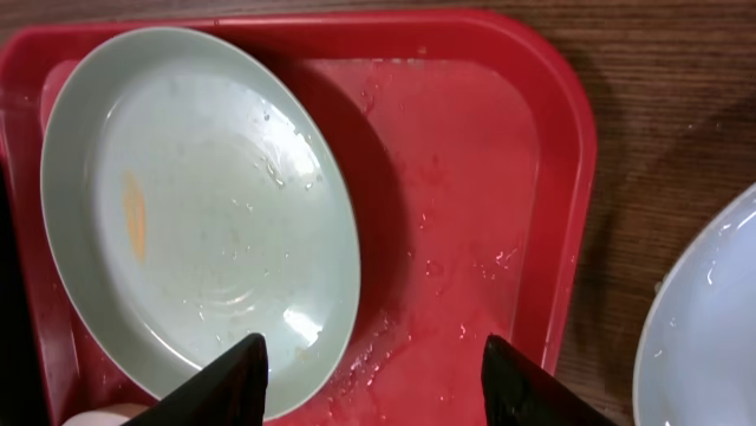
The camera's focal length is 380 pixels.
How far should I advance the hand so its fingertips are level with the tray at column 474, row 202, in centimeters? ~6.3cm
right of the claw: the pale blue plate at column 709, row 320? Yes
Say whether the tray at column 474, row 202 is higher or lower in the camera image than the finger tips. Higher
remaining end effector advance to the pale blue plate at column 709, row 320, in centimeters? ~2.7cm
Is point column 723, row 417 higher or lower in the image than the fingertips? Lower
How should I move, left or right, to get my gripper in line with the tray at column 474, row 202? Right
